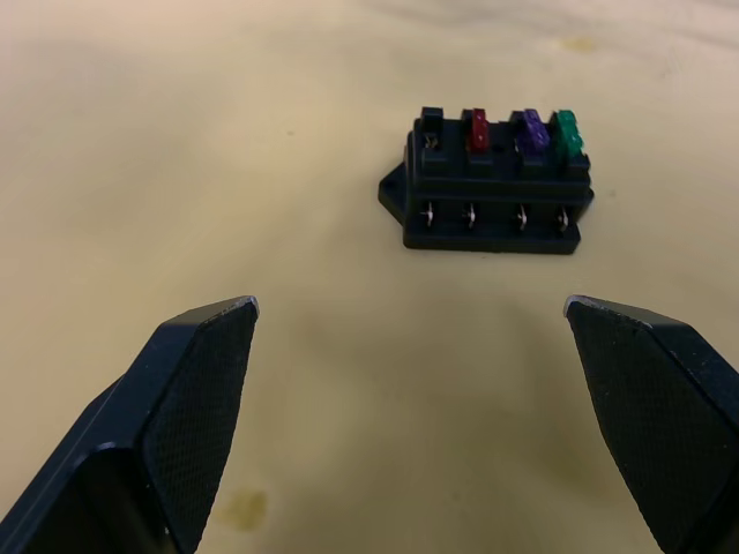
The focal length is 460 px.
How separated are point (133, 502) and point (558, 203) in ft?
0.443

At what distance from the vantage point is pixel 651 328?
7.4cm

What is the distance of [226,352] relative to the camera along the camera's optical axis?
8.4cm

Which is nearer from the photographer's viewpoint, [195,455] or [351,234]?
[195,455]

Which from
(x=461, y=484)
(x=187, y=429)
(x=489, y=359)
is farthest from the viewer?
(x=489, y=359)

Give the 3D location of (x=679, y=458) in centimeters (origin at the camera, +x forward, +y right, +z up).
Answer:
(6.5, 4.5, -2.7)

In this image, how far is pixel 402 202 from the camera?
0.158 m

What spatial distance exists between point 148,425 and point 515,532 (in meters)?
0.071

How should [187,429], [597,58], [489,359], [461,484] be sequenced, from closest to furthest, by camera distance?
[187,429], [461,484], [489,359], [597,58]

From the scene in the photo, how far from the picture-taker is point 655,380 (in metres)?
0.072

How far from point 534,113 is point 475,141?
0.025m

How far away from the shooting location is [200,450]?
7.1cm

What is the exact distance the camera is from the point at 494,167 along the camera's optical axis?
5.55 inches

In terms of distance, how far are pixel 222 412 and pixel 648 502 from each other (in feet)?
0.240

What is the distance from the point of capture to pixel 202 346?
72 millimetres

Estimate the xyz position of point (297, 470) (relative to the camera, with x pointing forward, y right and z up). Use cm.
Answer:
(10.7, -1.8, -4.6)

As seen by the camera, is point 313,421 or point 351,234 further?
point 351,234

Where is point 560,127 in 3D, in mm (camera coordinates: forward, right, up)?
(140, 59, 46)

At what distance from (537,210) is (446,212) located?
2.9 centimetres

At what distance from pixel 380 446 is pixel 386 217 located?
8.4 cm

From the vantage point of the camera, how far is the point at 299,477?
0.349 feet

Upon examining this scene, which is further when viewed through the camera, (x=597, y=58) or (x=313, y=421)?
(x=597, y=58)

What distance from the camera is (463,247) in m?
0.154
